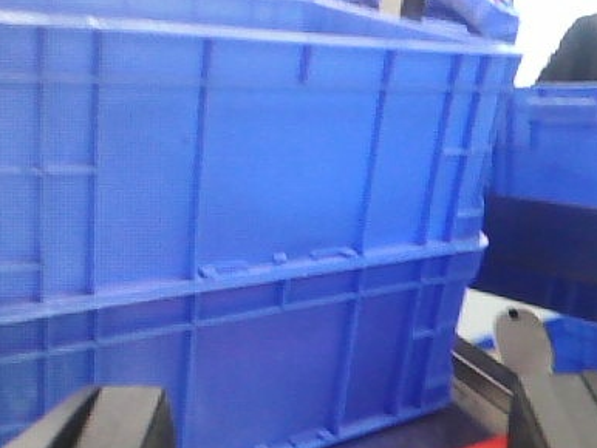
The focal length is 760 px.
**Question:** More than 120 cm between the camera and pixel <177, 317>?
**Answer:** Nope

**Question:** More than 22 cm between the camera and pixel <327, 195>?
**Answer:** Yep

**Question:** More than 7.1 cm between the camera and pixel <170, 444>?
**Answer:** Yep

